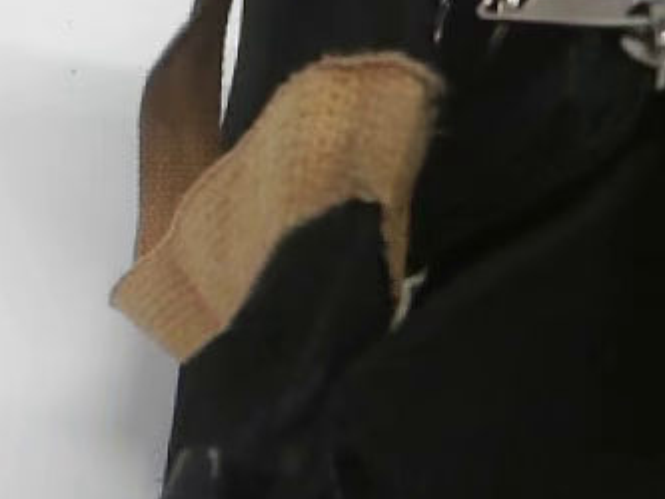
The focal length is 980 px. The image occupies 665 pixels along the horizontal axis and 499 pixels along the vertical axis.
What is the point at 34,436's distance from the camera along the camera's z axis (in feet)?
0.921

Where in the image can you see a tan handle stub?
(300, 182)

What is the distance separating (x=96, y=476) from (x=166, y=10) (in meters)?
0.199

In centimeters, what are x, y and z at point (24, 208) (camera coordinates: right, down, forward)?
(-10.6, -1.4, 33.3)

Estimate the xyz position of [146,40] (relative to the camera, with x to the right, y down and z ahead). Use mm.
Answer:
(-73, -82, 382)

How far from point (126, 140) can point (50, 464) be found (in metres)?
0.126

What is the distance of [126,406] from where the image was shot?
28.6cm

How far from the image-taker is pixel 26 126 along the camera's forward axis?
35.6 cm

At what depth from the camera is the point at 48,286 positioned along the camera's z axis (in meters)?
0.313

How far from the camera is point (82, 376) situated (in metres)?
0.292

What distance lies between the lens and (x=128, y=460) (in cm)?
27.6

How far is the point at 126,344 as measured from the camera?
0.982 ft

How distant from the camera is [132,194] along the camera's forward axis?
335 mm

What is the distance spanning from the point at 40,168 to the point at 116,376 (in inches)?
3.67
